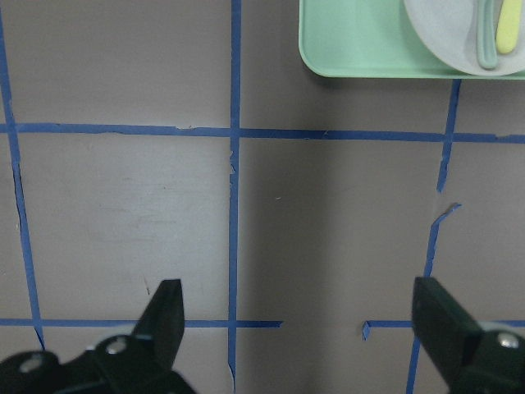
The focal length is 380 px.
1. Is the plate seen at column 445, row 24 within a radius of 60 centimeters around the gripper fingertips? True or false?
True.
